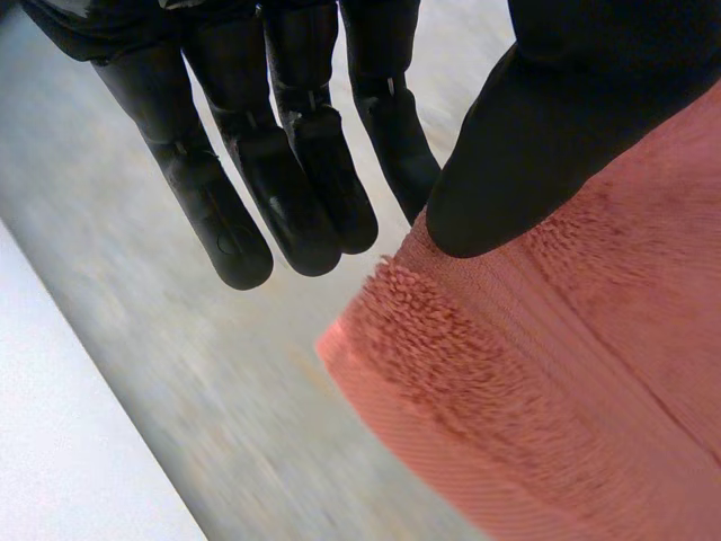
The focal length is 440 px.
Query: What depth would a depth sensor at the camera report for the spot at (151, 196)? Measure in cm.
Result: 71.5 cm
Query: need distance the spot at (336, 436) to the spot at (122, 480)
Measure in cm.
Result: 26.0 cm
Query: Tell which is farther away: the spot at (124, 187) or the spot at (336, 436).
Result: the spot at (124, 187)
Query: So is the spot at (131, 313) further from the camera than 99 cm, would you say? (yes/no)
Result: no
Query: I need to know: is the spot at (41, 197) over 58 cm from the camera? (yes/no)
Result: yes
Query: Find the distance between the spot at (327, 320) and the camera. Measure in cm.
Result: 57.0 cm
Query: How far is the spot at (122, 480) from where the picture was taken? Measure in cm.
Result: 52.0 cm
